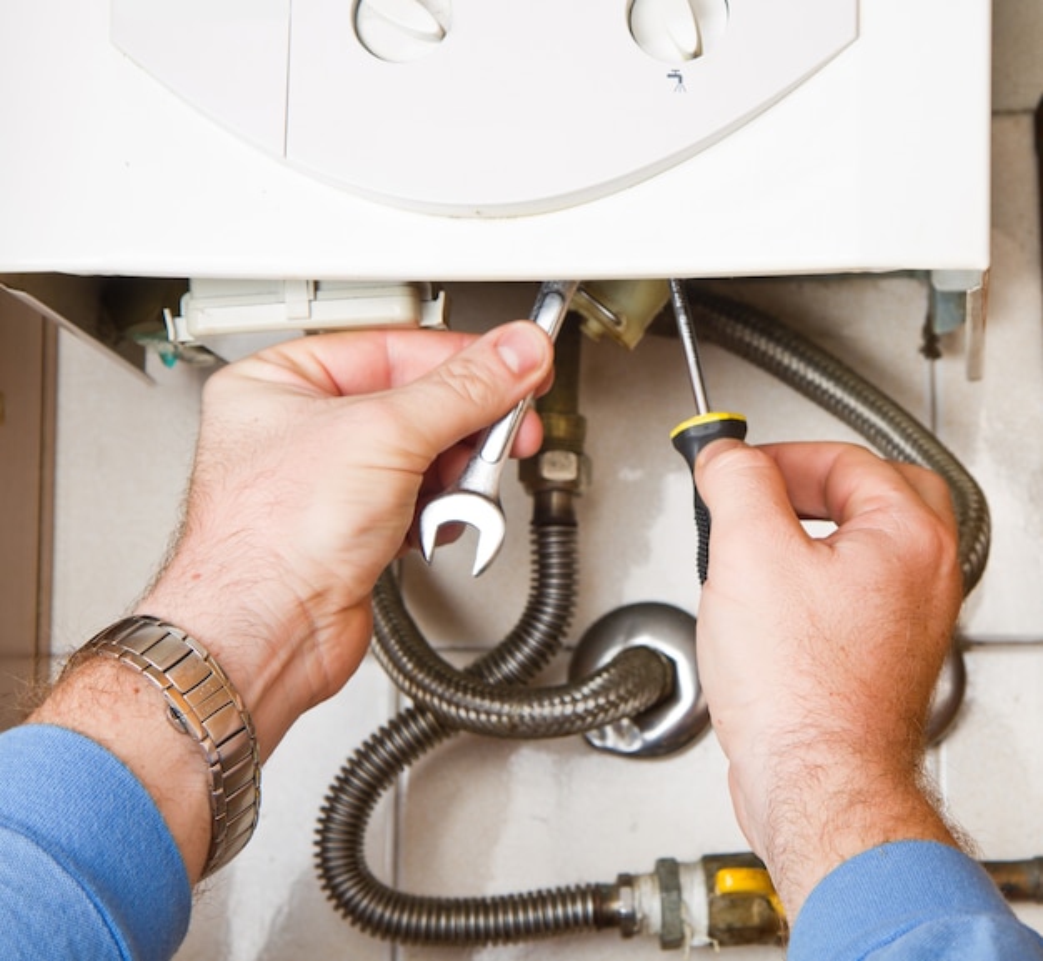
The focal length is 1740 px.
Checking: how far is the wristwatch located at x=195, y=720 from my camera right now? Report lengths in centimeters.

49.3 cm.

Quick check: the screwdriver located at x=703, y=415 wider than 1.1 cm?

Yes.

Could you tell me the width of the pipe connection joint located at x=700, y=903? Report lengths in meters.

0.032 m.

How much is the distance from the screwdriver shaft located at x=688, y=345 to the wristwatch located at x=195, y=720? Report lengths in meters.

0.191 m.

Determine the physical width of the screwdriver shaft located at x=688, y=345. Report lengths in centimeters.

0.4 cm.

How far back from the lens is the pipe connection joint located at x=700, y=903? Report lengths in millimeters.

624 mm.

